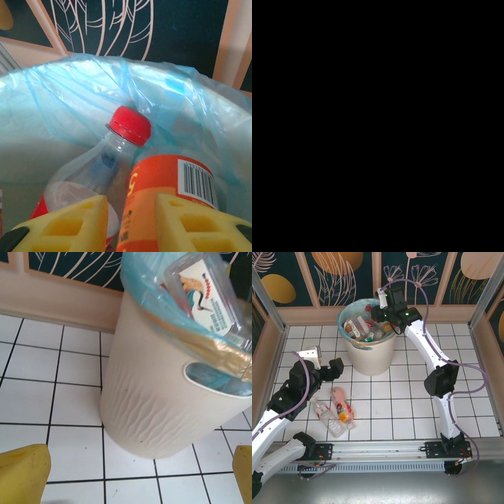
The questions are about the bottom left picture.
What is the current distance between the fingertips and the bin at (150, 393)? [cm] Number only.
Answer: 17.0
What is the current distance between the fingertips and the printed label at (208, 296)? [cm] Number only.
Answer: 17.5
